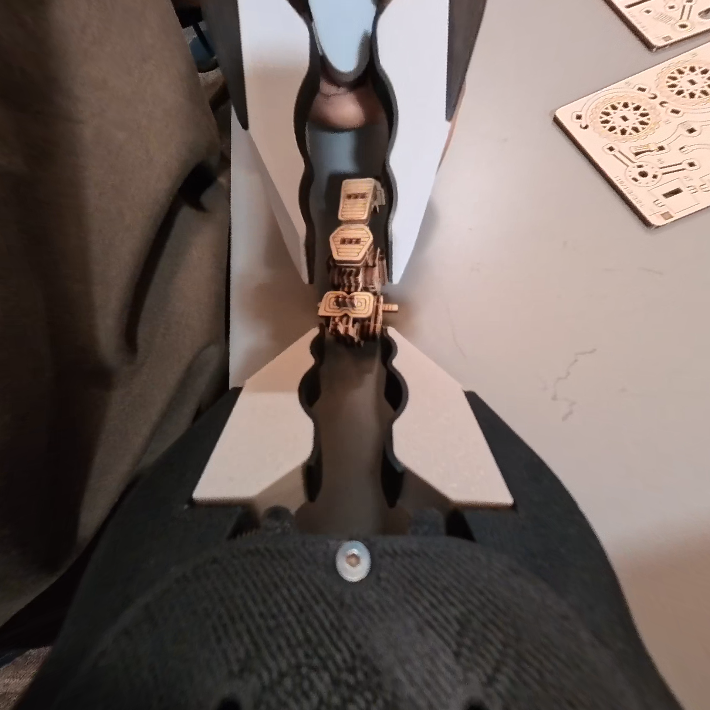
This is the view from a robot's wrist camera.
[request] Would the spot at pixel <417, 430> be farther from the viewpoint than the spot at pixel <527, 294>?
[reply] no
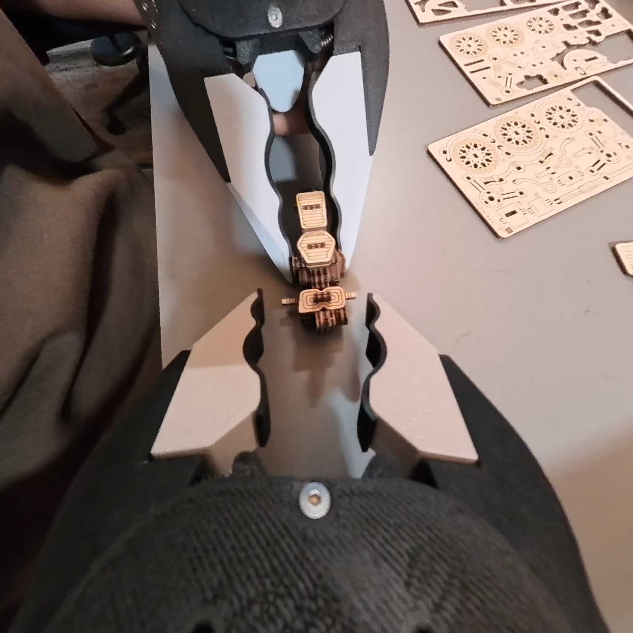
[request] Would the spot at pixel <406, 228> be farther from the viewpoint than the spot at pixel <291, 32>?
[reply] yes
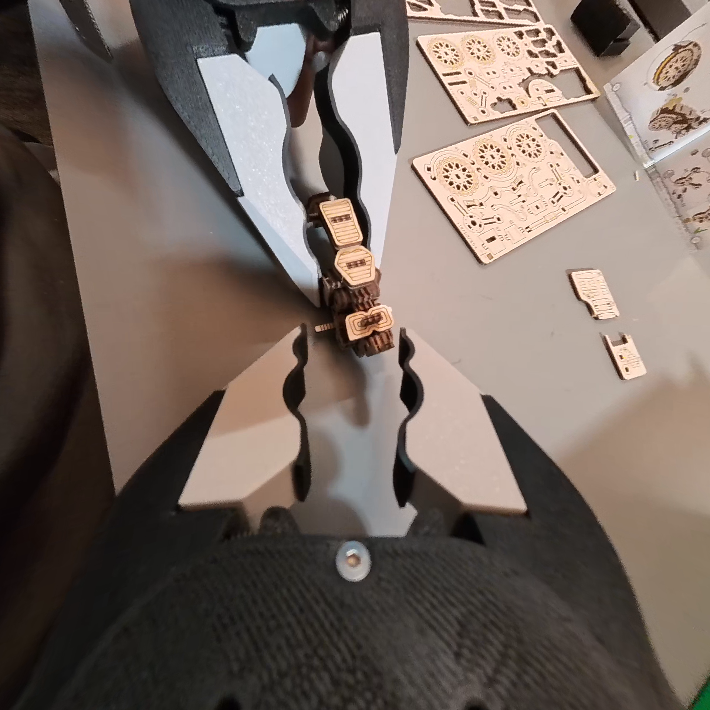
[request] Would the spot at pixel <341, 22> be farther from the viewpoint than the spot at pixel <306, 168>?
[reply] no
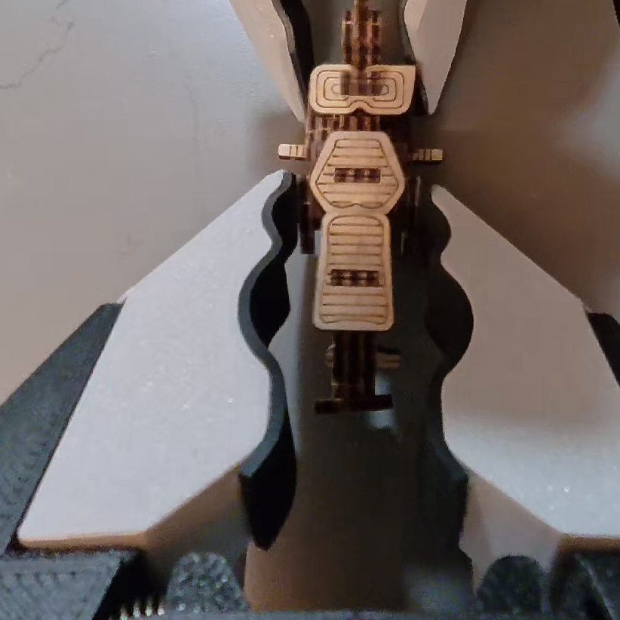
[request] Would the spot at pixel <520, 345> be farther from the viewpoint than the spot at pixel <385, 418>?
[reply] no
